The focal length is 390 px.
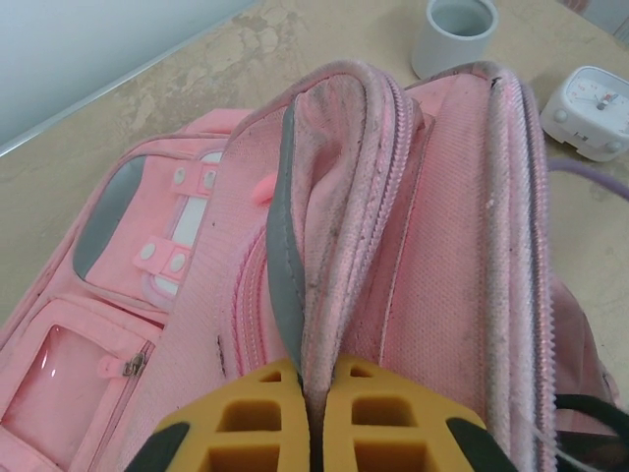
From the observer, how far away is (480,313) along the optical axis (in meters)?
0.080

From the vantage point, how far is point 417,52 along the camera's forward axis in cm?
44.2

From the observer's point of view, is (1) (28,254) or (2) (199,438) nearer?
(2) (199,438)

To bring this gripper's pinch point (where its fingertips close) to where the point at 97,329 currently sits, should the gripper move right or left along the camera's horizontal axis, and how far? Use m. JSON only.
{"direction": "left", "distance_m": 0.159}

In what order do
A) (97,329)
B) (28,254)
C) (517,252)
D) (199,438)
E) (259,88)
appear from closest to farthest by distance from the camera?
1. (199,438)
2. (517,252)
3. (97,329)
4. (28,254)
5. (259,88)

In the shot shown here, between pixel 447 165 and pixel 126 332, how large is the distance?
0.263 m

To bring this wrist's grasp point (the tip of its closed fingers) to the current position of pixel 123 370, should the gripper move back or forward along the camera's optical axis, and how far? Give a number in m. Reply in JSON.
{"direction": "forward", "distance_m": 0.173}

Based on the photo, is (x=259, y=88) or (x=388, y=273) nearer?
(x=388, y=273)

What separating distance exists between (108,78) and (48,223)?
0.204m

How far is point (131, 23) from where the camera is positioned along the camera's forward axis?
45.3 centimetres

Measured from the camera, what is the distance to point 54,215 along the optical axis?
391mm

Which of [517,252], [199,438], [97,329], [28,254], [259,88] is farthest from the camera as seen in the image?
[259,88]

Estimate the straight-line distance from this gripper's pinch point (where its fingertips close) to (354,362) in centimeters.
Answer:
1.3

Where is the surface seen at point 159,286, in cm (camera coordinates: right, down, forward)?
(-11.6, 3.9, 29.5)

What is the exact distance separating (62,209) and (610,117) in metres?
0.576

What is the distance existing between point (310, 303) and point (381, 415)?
0.026 meters

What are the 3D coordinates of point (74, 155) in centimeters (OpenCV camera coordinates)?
(-26.0, -8.8, 41.8)

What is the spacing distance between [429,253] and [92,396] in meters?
0.280

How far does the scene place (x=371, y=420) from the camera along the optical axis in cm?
7.2

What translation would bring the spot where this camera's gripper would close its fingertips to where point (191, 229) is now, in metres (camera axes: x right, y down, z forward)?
(-0.099, -0.040, 0.218)

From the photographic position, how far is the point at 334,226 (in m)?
0.082

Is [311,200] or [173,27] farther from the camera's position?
[173,27]

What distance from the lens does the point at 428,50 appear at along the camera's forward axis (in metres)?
0.423

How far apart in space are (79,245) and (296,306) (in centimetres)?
31.6

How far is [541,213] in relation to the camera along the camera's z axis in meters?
0.082

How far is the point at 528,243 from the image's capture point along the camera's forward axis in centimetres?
8.0

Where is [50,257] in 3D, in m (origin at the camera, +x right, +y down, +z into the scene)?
(-0.238, 0.019, 0.349)
